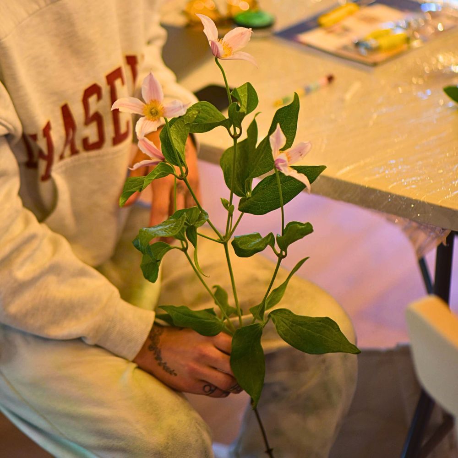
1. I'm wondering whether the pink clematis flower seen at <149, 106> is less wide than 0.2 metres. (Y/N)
Y
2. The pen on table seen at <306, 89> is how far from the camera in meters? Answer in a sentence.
The pen on table seen at <306, 89> is at a depth of 1.53 metres.
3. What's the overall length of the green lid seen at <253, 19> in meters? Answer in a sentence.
The true length of the green lid seen at <253, 19>, not its pixel size, is 0.08 metres.
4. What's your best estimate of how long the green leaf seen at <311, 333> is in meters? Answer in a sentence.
Physically, the green leaf seen at <311, 333> is about 0.12 metres in length.
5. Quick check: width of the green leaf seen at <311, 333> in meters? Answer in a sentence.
The estimated width of the green leaf seen at <311, 333> is 0.04 metres.
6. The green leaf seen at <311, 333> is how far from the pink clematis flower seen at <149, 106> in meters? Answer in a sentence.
A string stretched from the pink clematis flower seen at <149, 106> to the green leaf seen at <311, 333> would measure 0.32 metres.
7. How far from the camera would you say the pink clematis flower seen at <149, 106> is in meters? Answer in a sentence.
The pink clematis flower seen at <149, 106> appears at a camera distance of 1.05 metres.
